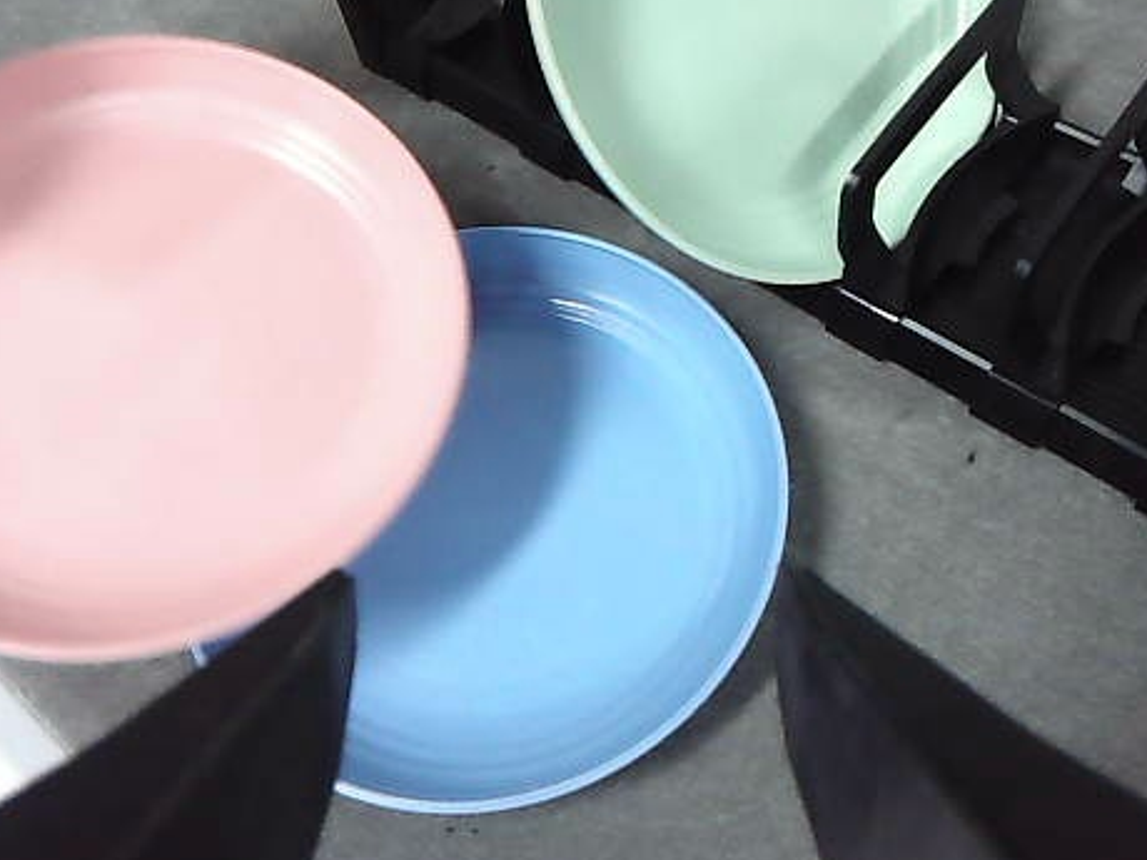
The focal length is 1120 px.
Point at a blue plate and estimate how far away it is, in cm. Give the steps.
Pixel: (569, 587)
Opposite edges: (485, 811), (662, 271)
Size in the image = sqrt((662 - 485)^2 + (811 - 271)^2) = 568 px
Real size ≈ 18.3 cm
Distance from the camera = focal length * real size / size in the image = 1120 * 18.3 / 568 = 36.1 cm
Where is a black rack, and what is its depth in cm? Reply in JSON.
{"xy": [1133, 320], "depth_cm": 37.2}
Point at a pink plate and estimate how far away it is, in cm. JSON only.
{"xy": [103, 387], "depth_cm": 34.1}
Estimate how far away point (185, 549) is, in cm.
32.1
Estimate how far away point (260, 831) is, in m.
0.094
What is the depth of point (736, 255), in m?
0.364
